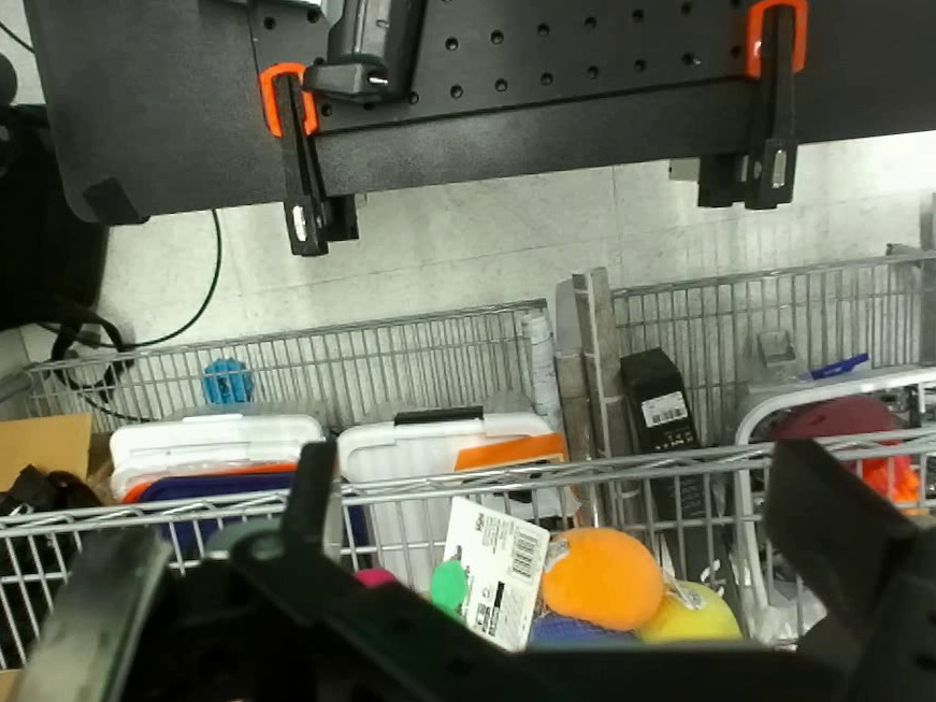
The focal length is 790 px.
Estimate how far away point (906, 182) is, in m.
1.160
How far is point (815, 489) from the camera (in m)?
0.143
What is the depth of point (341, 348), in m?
1.265
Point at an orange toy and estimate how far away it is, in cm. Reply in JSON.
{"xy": [602, 578], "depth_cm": 52.9}
